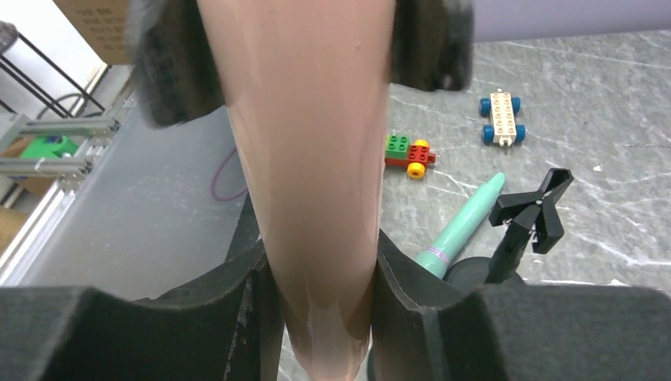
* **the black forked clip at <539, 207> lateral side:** right
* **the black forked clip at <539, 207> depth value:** 10.3 inches
